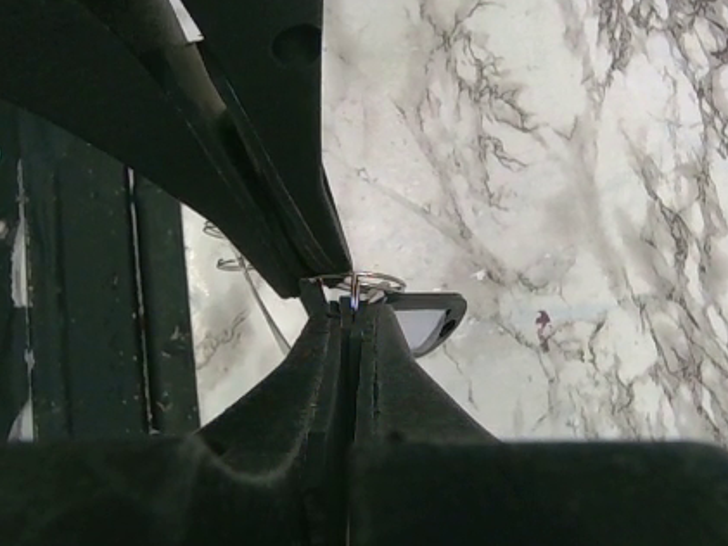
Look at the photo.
Give me the depth of point (236, 391).
0.401 meters.

Give me the depth of point (54, 130).
0.426 meters.

Give me the depth of point (229, 303).
0.410 meters.

Give me the depth of point (33, 287).
0.410 meters.

Give me the depth of point (120, 213).
0.420 meters.

Give me the depth of point (182, 526).
0.037 meters.

